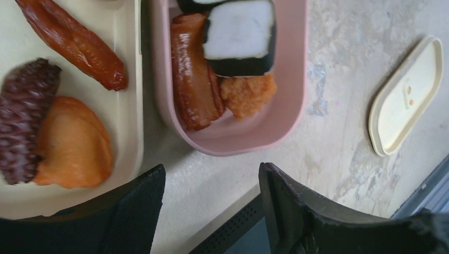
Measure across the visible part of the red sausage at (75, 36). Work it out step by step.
True span ≈ 1.8 cm
Endpoints: (61, 55), (84, 26)
Span in pixels = √((84 − 61)² + (55 − 26)²) = 37 px
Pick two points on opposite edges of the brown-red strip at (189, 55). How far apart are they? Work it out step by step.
True span ≈ 7.1 cm
Endpoints: (181, 15), (204, 127)
Span in pixels = √((204 − 181)² + (127 − 15)²) = 114 px
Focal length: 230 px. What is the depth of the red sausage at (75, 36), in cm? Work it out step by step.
Distance from the camera = focal length × true span ÷ span in pixels = 230 × 1.8 ÷ 37 = 11.2 cm
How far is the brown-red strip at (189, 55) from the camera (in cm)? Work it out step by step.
Distance from the camera = focal length × true span ÷ span in pixels = 230 × 7.1 ÷ 114 = 14.3 cm
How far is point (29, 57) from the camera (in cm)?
11.9
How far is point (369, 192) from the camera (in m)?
0.323
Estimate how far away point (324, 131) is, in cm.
25.1
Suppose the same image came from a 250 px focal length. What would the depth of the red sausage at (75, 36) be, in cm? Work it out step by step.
Distance from the camera = focal length × true span ÷ span in pixels = 250 × 1.8 ÷ 37 = 12.2 cm
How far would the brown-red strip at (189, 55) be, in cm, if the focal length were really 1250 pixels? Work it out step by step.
Distance from the camera = focal length × true span ÷ span in pixels = 1250 × 7.1 ÷ 114 = 77.9 cm
